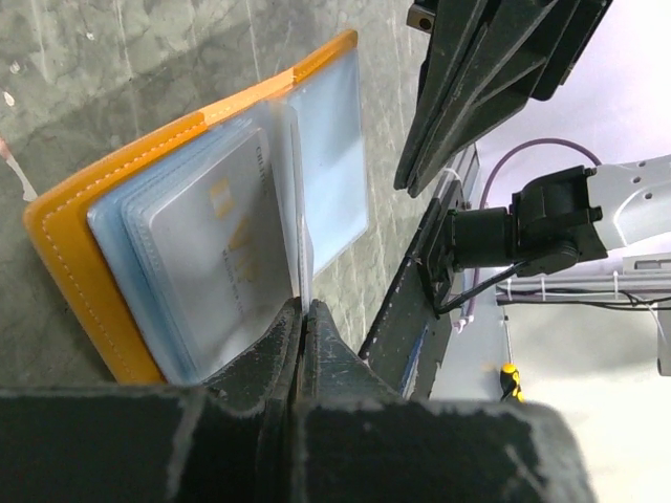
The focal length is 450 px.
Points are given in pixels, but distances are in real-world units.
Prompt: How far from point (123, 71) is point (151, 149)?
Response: 48 mm

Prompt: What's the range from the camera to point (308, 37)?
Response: 265 mm

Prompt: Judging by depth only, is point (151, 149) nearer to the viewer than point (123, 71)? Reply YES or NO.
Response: YES

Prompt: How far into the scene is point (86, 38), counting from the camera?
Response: 138 mm

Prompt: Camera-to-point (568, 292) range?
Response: 757 mm

